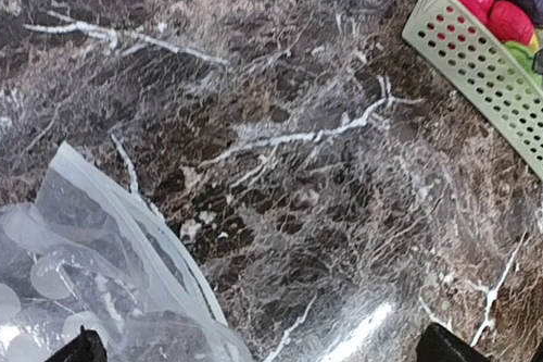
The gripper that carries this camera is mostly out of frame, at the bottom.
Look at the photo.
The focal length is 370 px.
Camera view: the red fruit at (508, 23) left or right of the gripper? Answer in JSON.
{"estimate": "right"}
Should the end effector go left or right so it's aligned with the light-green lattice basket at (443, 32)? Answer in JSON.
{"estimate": "right"}
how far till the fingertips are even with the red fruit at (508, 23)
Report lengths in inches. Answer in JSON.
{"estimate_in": 12.2}
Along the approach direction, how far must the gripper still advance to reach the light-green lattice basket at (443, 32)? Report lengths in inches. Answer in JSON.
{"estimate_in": 10.9}
